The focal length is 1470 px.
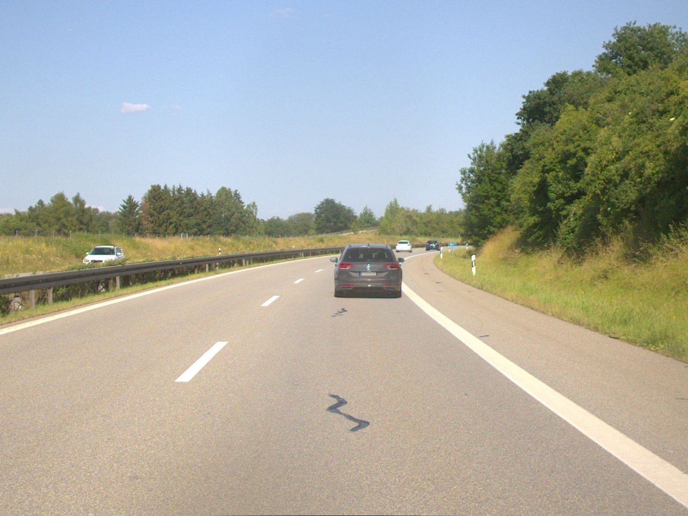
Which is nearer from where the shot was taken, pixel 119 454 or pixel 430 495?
pixel 430 495

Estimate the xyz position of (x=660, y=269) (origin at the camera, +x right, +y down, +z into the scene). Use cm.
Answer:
(858, 32, 4006)

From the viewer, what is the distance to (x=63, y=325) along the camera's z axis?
83.1 ft

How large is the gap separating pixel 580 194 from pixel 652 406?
50212mm

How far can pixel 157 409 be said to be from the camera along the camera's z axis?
1314 centimetres

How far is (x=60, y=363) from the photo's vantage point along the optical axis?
17.8 metres

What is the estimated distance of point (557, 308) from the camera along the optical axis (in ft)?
104

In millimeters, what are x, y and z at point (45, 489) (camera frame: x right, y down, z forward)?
(-1807, 1391, 8893)

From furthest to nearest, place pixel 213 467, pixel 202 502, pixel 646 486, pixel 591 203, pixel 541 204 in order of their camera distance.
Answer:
pixel 541 204 > pixel 591 203 > pixel 213 467 > pixel 646 486 > pixel 202 502

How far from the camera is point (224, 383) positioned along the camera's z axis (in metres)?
15.5

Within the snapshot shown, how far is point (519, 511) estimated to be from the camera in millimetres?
8439

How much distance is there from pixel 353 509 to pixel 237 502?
703mm

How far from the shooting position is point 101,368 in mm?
17233

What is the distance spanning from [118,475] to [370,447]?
2188mm

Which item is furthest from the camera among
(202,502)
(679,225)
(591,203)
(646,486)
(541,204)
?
(541,204)

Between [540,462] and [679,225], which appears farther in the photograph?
[679,225]

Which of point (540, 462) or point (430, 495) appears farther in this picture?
point (540, 462)

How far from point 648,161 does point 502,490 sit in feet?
114

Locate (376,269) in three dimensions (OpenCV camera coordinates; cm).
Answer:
(81, 28, 3661)

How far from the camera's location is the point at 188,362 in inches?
708

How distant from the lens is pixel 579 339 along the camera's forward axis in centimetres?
2286

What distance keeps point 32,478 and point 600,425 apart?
16.7 ft

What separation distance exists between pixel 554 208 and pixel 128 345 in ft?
171
